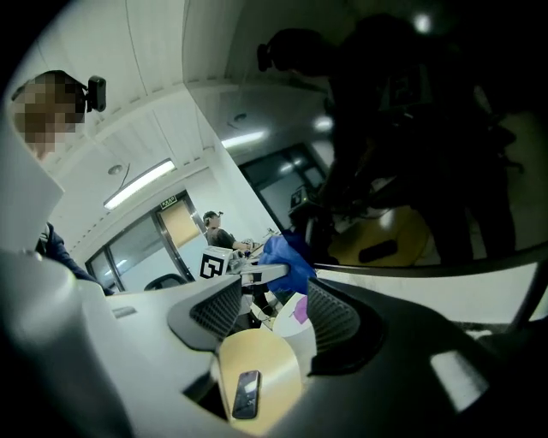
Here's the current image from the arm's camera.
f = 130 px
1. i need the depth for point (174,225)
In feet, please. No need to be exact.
8
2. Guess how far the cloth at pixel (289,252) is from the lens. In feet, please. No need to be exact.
1
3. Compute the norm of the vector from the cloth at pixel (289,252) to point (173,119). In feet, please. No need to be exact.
7
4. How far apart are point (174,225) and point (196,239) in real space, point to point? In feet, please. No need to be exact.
2
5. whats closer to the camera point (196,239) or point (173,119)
point (173,119)
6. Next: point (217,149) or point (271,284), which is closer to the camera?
point (271,284)
